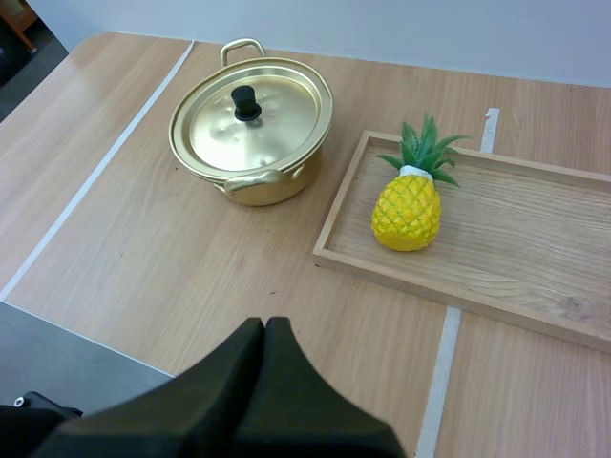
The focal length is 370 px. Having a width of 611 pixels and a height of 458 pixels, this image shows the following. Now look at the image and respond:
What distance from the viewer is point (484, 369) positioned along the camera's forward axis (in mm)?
298

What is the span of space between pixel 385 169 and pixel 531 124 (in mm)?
177

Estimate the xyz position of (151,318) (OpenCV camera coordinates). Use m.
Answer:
(-0.154, 0.084, 0.362)

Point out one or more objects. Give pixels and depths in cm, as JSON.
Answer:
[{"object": "tray", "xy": [535, 259], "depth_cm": 32.8}, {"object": "pineapple", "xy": [408, 209], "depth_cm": 30.4}, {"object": "pot", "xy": [250, 129], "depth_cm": 36.1}]

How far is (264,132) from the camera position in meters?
0.358

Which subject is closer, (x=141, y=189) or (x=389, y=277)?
(x=389, y=277)

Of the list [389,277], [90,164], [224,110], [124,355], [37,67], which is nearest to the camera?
[389,277]

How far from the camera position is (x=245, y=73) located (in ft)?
1.363

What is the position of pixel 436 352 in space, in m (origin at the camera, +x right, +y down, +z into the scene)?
(0.108, 0.101, 0.309)

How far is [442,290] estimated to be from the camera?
31.2 cm

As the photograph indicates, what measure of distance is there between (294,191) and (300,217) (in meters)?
0.028

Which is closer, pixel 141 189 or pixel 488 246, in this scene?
pixel 488 246

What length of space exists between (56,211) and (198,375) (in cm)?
47.5

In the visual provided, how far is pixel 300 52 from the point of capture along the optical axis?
537 millimetres

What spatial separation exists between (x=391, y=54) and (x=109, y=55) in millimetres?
457

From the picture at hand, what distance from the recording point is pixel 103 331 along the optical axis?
0.362 metres

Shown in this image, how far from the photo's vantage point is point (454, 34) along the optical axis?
1.429 feet

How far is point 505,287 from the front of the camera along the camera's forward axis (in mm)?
319
